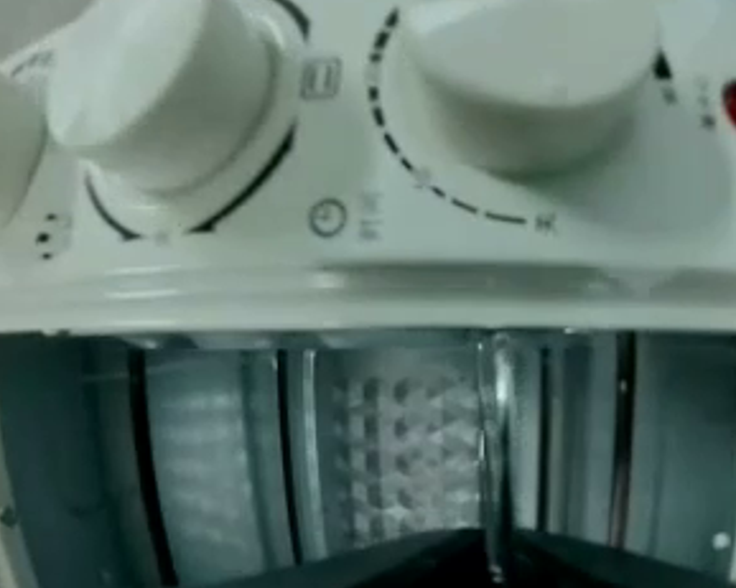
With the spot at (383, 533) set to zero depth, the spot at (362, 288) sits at -23.5 cm.
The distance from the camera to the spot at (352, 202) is 6.0 cm.
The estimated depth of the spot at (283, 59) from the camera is 6.4 cm.
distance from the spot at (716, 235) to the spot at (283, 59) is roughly 7.9 cm
